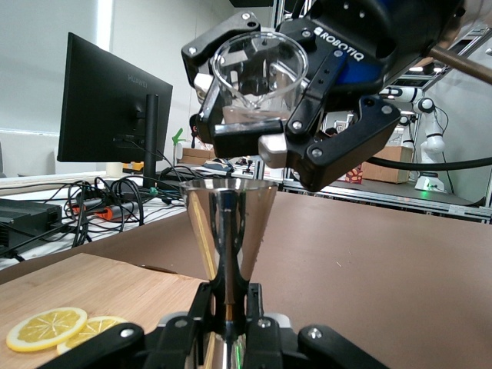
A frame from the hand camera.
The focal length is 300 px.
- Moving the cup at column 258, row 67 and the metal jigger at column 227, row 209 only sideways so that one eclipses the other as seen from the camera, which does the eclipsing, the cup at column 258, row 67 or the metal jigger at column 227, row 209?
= the metal jigger
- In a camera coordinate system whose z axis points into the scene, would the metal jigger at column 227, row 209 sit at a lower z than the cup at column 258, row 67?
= yes
